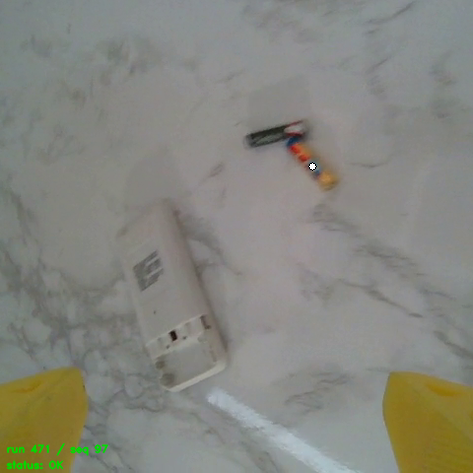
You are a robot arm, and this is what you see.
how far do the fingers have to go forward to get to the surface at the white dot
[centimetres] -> 16.5 cm
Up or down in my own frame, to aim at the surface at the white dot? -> Up
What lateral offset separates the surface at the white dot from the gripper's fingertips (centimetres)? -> Right by 4.7 cm
